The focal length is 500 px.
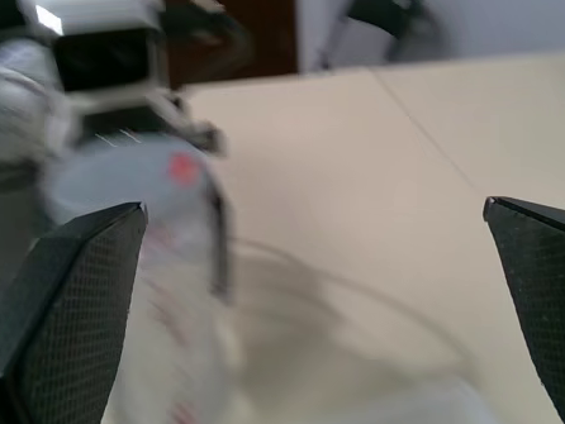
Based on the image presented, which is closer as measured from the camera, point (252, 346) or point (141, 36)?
point (141, 36)

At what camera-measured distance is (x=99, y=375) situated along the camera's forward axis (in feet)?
0.255

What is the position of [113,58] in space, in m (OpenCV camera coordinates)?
(-0.069, -0.062, 0.197)

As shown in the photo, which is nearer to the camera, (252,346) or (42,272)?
(42,272)

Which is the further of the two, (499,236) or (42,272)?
(499,236)

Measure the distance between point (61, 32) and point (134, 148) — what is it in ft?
0.176

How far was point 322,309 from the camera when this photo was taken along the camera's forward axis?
361 mm

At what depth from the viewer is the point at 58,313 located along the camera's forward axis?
0.212 feet

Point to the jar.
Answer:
[155,253]

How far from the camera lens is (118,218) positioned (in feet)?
0.287

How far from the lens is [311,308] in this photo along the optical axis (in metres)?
0.361

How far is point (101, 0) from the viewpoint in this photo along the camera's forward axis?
0.181 meters

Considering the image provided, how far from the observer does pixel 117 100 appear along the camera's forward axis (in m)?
0.216

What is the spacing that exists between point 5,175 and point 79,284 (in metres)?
0.312

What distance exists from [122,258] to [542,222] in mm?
72

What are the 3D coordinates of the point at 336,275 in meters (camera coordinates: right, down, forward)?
(0.041, 0.047, 0.387)

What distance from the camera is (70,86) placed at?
202mm

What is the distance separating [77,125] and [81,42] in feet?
0.139
